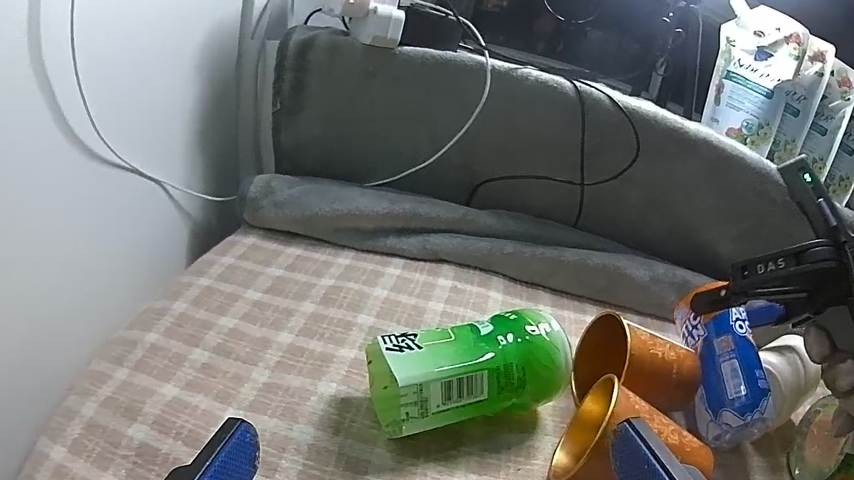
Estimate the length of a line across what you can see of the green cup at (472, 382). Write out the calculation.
Physical span ≈ 5.5 cm
Opposite edges: (461, 323), (479, 416)
Span in the image = sqrt((479 - 461)^2 + (416 - 323)^2) = 95 px
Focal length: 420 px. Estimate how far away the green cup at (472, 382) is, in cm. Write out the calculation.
Distance = focal length * physical span / span in the image = 420 * 5.5 / 95 = 24.3 cm
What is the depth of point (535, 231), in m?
0.407
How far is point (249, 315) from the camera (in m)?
0.304
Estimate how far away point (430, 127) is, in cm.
38.7
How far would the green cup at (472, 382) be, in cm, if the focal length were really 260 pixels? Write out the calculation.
Distance = focal length * physical span / span in the image = 260 * 5.5 / 95 = 15.1 cm
